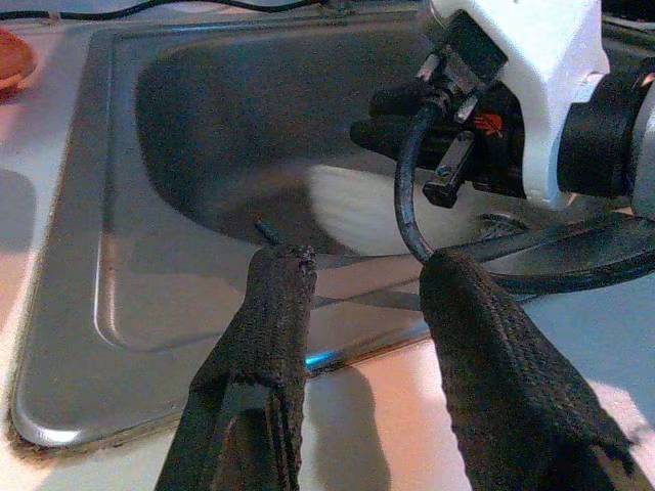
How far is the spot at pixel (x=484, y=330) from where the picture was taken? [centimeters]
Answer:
Around 7.1 cm
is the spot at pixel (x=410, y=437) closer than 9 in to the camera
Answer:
Yes
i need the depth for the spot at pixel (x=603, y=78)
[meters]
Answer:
Around 0.145 m
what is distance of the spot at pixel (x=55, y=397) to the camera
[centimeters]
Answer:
Around 10.5 cm
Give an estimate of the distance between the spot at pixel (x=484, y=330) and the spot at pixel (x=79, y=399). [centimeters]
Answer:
Around 10.1 cm
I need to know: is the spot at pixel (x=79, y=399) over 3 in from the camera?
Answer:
Yes
